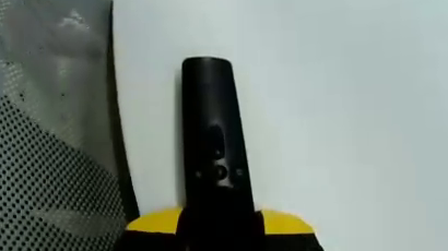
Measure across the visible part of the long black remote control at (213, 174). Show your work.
True size: about 3.4 cm
Edge pixels: (185, 176), (249, 173)
Size in the image = sqrt((249 - 185)^2 + (176 - 173)^2) = 64 px
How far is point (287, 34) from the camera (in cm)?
21.1
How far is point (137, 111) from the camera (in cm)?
16.1
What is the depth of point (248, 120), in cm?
16.1
